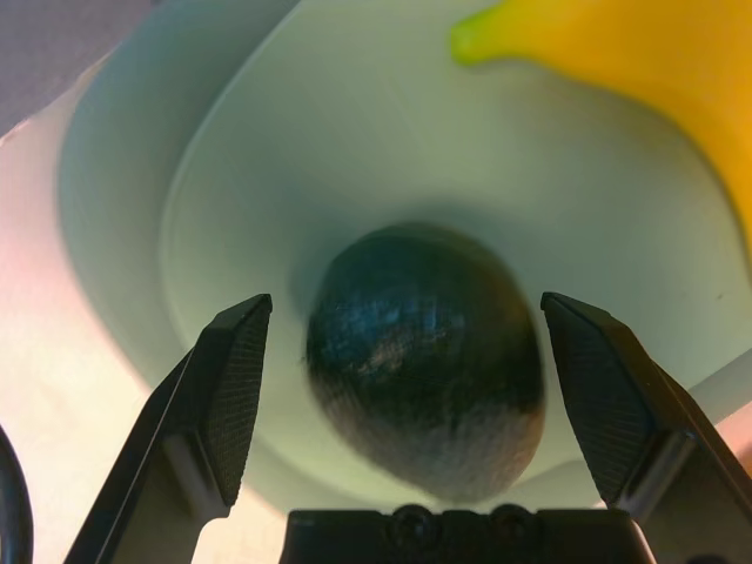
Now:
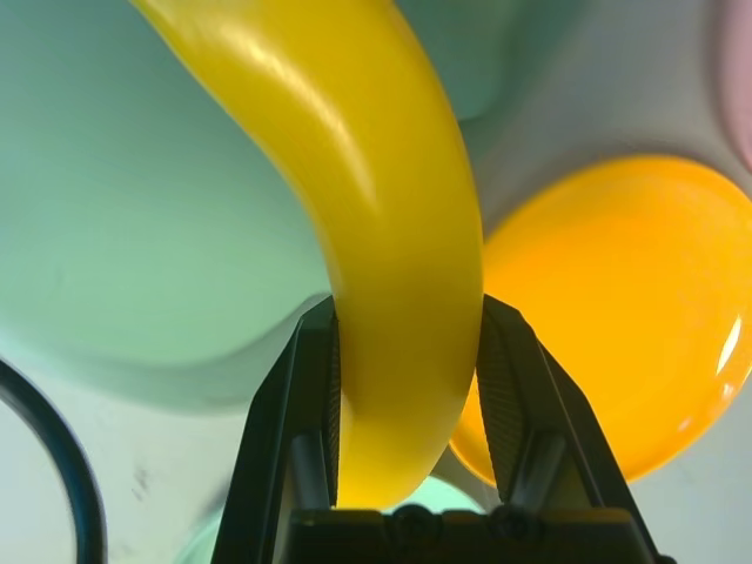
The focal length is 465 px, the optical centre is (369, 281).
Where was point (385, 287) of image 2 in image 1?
out of view
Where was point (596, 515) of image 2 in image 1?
on the gripper
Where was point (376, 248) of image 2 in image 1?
out of view
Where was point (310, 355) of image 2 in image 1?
on the gripper
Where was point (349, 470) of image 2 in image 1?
out of view
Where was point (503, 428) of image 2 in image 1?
on the gripper
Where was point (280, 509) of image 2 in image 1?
on the gripper
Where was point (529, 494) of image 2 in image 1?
on the gripper
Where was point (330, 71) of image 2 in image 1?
out of view
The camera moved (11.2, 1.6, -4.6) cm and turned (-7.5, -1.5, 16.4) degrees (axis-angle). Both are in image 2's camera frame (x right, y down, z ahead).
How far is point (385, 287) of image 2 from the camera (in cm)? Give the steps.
Same point in image 1: out of view, so can't triangulate
Depth: about 9.9 cm
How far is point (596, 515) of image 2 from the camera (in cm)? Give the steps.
Same point in image 1: it moves with the camera, so can't triangulate
Depth: about 6.3 cm
